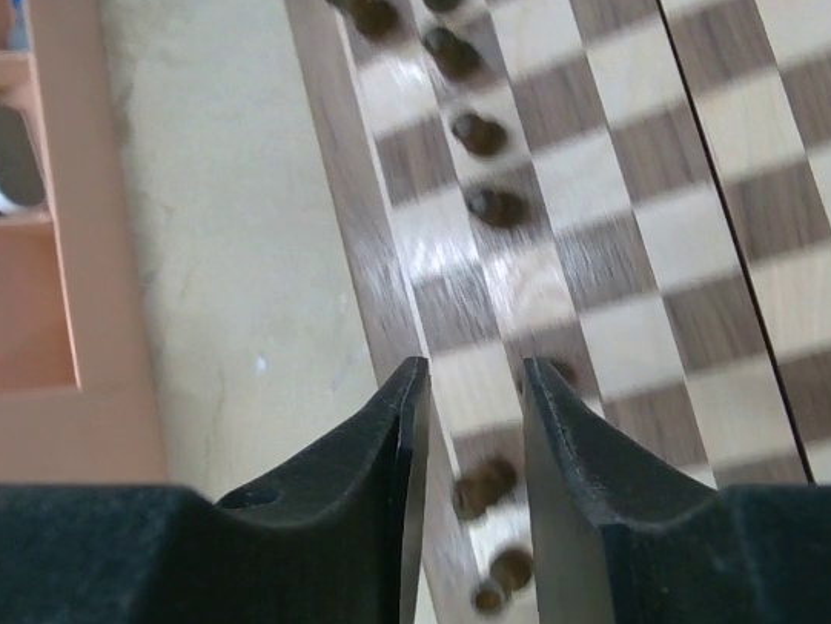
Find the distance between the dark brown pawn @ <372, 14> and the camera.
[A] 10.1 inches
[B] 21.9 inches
[A] 10.1 inches
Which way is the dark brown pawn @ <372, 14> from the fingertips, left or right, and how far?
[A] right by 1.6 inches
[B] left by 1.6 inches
[B] left by 1.6 inches
